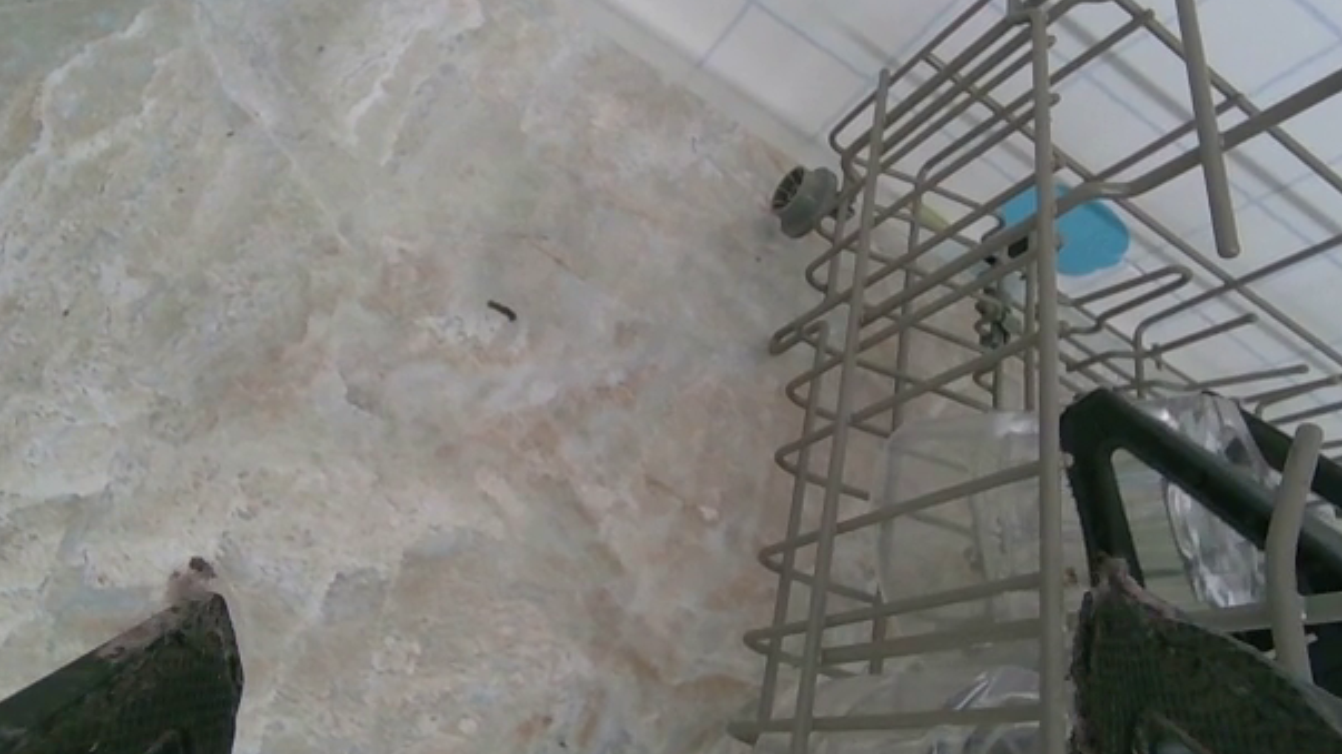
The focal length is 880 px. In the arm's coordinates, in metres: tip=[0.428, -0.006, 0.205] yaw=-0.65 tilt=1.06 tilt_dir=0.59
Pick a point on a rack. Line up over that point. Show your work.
Rack: pixel (949, 316)
Where the gripper would land: (305, 739)
Gap right in the picture ~ 0.275 m
Gap up in the picture ~ 0.204 m
Picture right, in the arm's axes = (cos(yaw), sin(yaw)) = (cos(-0.65), sin(-0.65)) = (0.796, -0.605)
Picture up, in the arm's axes = (-sin(yaw), cos(yaw)) = (0.605, 0.796)
Move = gap right * picture right + gap up * picture up = 0.275 * (0.796, -0.605) + 0.204 * (0.605, 0.796) = (0.342, -0.004) m
New position = tip + move = (0.428, -0.006) + (0.342, -0.004) = (0.770, -0.010) m
Distance to move = sqrt(0.342**2 + (-0.004)**2) = 0.342 m
Lined up to begin with (within 0.02 m)? 0.342 >= 0.02, so no
